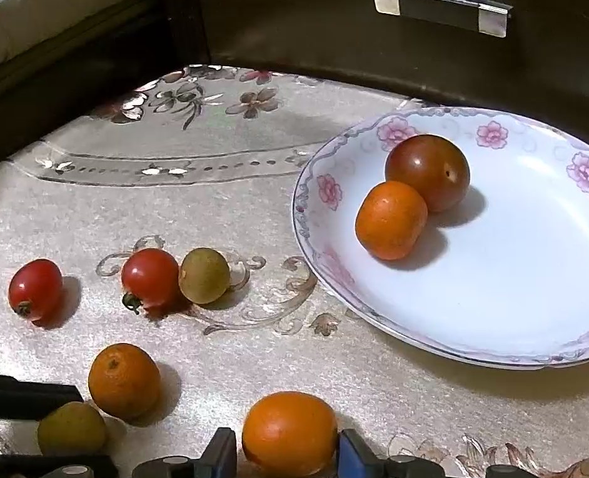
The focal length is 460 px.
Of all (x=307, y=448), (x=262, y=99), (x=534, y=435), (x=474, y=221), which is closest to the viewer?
(x=307, y=448)

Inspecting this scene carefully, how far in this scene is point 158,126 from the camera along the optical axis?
35.2cm

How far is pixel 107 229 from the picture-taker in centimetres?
26.7

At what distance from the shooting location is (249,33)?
0.380 meters

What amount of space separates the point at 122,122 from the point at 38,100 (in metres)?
0.084

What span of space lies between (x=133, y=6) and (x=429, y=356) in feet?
1.395

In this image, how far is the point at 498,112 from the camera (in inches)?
10.12

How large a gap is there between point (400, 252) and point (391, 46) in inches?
7.44

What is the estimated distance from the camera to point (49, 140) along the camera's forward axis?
0.348 m

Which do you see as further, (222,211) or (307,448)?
(222,211)

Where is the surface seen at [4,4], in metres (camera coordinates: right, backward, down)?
(-0.228, -0.289, -0.205)

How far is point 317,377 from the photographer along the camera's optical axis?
0.181m

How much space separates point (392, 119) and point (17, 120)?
0.302 meters

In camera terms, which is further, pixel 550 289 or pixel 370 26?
pixel 370 26

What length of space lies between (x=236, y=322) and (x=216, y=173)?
0.397 feet

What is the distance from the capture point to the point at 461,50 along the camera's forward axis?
0.285 meters

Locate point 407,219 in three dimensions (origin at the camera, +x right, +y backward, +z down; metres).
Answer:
(0.049, -0.196, -0.009)

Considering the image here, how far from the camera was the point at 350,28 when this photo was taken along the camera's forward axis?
1.066 ft

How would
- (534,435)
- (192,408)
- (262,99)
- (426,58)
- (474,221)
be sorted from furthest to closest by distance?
1. (262,99)
2. (426,58)
3. (474,221)
4. (192,408)
5. (534,435)

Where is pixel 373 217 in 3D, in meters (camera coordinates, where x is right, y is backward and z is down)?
(0.034, -0.199, -0.010)

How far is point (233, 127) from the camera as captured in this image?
1.100 ft

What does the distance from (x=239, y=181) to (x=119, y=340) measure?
4.90 inches

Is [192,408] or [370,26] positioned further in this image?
[370,26]
